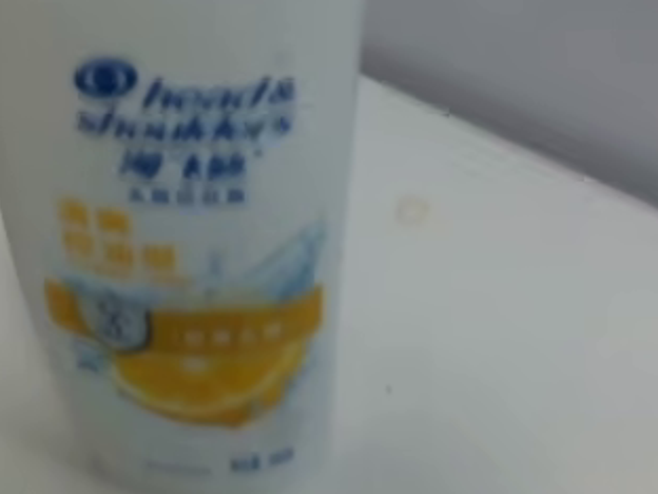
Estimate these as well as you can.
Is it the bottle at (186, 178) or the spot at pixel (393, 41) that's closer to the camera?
The bottle at (186, 178) sits closer.
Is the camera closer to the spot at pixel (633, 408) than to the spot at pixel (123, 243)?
nope
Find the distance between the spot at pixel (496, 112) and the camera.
I'd estimate 37.3 cm.
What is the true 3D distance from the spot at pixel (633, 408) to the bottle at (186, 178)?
Approximately 15.2 cm.
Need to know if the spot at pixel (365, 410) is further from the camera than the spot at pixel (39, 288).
yep
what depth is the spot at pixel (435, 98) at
Looks like 38.2 cm.
